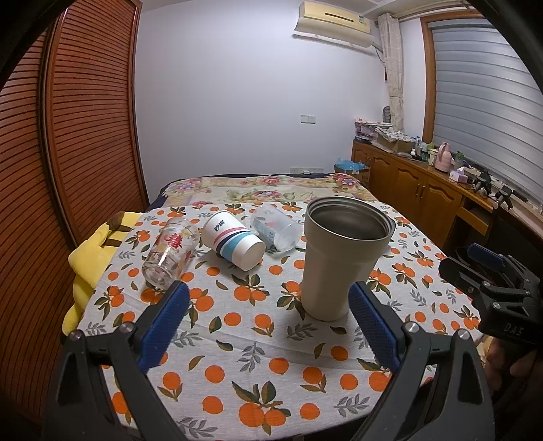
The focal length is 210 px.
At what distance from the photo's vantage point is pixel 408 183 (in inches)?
56.59

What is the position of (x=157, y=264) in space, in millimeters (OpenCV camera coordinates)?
(-149, 52, 246)

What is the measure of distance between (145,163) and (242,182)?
4.667ft

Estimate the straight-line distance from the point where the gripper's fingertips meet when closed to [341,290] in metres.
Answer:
0.104

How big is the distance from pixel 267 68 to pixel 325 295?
2.238 meters

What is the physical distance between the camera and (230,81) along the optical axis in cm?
171.5

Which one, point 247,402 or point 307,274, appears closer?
point 247,402

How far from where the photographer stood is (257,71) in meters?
1.693

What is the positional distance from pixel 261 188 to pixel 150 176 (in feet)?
5.164

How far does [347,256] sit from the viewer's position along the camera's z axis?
16.7 centimetres

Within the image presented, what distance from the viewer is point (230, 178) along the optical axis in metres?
1.467

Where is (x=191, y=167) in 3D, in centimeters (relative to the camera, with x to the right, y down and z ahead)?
(-86.1, -64.6, 213.4)

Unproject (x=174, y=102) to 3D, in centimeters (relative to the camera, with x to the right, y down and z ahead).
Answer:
(-98.5, -127.6, 172.2)

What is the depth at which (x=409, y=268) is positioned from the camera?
31.7 cm

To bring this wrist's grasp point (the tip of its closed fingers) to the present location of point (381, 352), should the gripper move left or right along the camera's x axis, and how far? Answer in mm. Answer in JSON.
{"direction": "right", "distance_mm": 47}

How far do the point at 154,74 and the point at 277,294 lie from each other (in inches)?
94.23

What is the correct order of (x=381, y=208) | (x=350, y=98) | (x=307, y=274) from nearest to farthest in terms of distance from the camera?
(x=307, y=274) < (x=381, y=208) < (x=350, y=98)

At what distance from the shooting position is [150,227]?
0.404 metres

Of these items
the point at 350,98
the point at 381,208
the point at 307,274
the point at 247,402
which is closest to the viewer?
the point at 247,402

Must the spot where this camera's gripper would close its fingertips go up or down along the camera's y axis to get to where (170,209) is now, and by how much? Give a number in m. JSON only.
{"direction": "up", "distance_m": 0.075}

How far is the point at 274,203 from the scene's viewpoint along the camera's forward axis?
20.37 inches

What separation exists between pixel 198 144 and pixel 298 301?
7.063 ft

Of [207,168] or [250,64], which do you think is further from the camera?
[207,168]

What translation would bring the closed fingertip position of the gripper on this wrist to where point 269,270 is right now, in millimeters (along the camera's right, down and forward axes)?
(0, 34, 185)

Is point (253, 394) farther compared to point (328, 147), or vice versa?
point (328, 147)

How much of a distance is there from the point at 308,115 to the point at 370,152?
775 mm

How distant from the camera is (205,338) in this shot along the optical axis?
0.208 m
